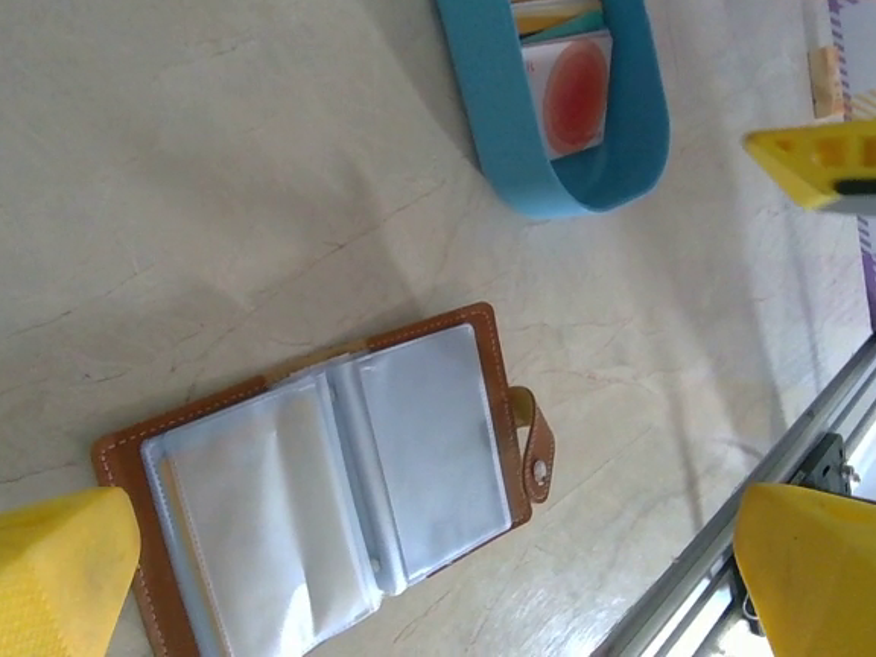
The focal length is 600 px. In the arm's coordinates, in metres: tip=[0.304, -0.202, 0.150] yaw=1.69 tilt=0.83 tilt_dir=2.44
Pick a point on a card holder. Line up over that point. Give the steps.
Card holder: at (297, 496)
Spot straight below the gripper: (189, 427)
Gap right in the image: about 0.036 m
Gap up in the image: about -0.027 m
Image right, in the arm's axes = (cos(yaw), sin(yaw)) = (cos(1.69), sin(1.69)) = (-0.119, 0.993)
Image up, in the arm's axes = (-sin(yaw), cos(yaw)) = (-0.993, -0.119)
Move = gap right * image right + gap up * image up = 0.036 * (-0.119, 0.993) + (-0.027) * (-0.993, -0.119) = (0.023, 0.039) m
Target = tip + move = (0.304, -0.202) + (0.023, 0.039) = (0.327, -0.163) m
Length of the move = sqrt(0.023^2 + 0.039^2) = 0.045 m
Lined up before moving (within 0.02 m)? 0.045 >= 0.02, so no
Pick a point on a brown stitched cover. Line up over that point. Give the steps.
Brown stitched cover: at (119, 466)
Spot straight below the gripper: (189, 427)
Gap right in the image: about -0.019 m
Gap up in the image: about -0.011 m
Image right, in the arm's axes = (cos(yaw), sin(yaw)) = (cos(1.69), sin(1.69)) = (-0.119, 0.993)
Image up, in the arm's axes = (-sin(yaw), cos(yaw)) = (-0.993, -0.119)
Move = gap right * image right + gap up * image up = -0.019 * (-0.119, 0.993) + (-0.011) * (-0.993, -0.119) = (0.013, -0.018) m
Target = tip + move = (0.304, -0.202) + (0.013, -0.018) = (0.317, -0.220) m
Length of the move = sqrt(0.013^2 + (-0.018)^2) = 0.022 m
Lined up before moving (within 0.02 m)? 0.022 >= 0.02, so no
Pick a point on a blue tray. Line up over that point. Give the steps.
Blue tray: at (598, 178)
Spot straight below the gripper: (189, 427)
Gap right in the image: about 0.200 m
Gap up in the image: about 0.109 m
Image right, in the arm's axes = (cos(yaw), sin(yaw)) = (cos(1.69), sin(1.69)) = (-0.119, 0.993)
Image up, in the arm's axes = (-sin(yaw), cos(yaw)) = (-0.993, -0.119)
Move = gap right * image right + gap up * image up = 0.200 * (-0.119, 0.993) + 0.109 * (-0.993, -0.119) = (-0.132, 0.186) m
Target = tip + move = (0.304, -0.202) + (-0.132, 0.186) = (0.172, -0.016) m
Length of the move = sqrt((-0.132)^2 + 0.186^2) = 0.228 m
Lined up before moving (within 0.02 m)? 0.228 >= 0.02, so no
